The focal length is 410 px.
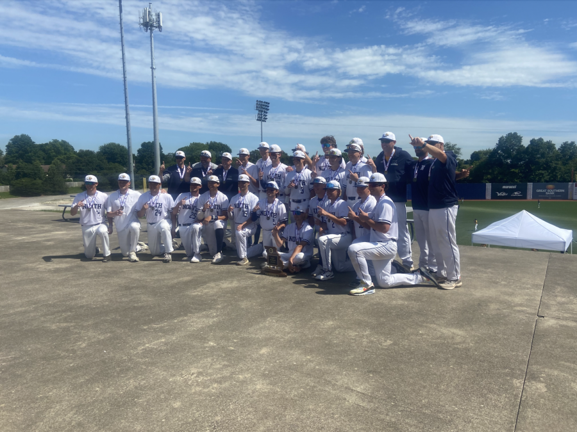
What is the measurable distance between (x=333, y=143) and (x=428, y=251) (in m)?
2.62

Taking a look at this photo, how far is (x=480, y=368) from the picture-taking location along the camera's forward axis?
11.1 ft

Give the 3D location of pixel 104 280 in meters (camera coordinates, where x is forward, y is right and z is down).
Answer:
(6.29, -2.83, 0.99)

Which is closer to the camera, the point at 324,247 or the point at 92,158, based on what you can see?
the point at 324,247

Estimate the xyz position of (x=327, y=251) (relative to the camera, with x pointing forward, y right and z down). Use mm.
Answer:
(6207, 599, 536)

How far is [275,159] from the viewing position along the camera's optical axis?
8.05m

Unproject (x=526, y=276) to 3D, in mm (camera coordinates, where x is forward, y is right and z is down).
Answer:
(6281, 3663, 937)

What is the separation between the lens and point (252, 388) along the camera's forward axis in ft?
10.1

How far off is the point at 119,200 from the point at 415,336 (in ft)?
20.3

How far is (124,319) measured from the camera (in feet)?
14.9

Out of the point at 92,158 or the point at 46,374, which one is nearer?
the point at 46,374

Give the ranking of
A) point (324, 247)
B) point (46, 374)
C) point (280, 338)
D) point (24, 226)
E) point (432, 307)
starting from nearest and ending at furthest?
point (46, 374)
point (280, 338)
point (432, 307)
point (324, 247)
point (24, 226)

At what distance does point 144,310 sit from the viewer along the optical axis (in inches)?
190

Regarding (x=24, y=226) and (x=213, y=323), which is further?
(x=24, y=226)

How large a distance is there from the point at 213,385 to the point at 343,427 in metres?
1.05

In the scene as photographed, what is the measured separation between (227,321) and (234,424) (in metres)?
1.84

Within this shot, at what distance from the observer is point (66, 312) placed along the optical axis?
479cm

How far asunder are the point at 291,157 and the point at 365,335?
177 inches

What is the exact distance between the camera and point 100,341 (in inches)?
155

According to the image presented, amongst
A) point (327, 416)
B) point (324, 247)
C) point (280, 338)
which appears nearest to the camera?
point (327, 416)

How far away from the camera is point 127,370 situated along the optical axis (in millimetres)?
3342

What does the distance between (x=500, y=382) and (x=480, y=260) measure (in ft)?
15.6

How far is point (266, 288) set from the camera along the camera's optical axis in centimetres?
577
